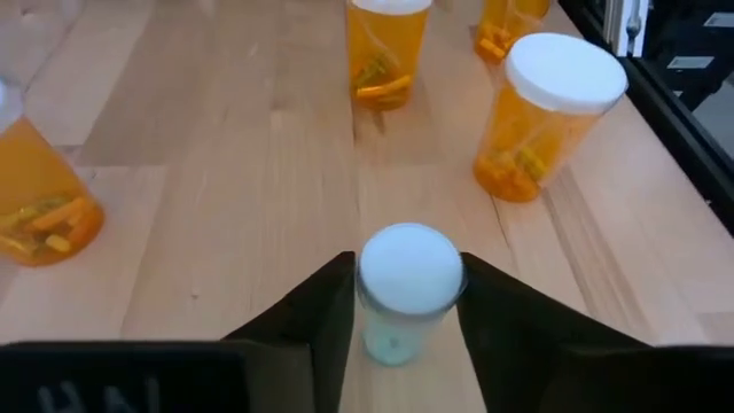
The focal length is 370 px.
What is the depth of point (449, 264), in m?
0.095
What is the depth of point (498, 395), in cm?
7.4
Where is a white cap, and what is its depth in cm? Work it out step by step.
Position in the image: (567, 76)
Edges: (506, 58), (624, 91)
Apparent size = √((624 - 506)² + (91 - 58)²) = 123 px
Actual size ≈ 4.6 cm
Distance from the camera = focal length · actual size / apparent size = 370 · 4.6 / 123 = 13.8 cm
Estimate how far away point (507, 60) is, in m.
0.152
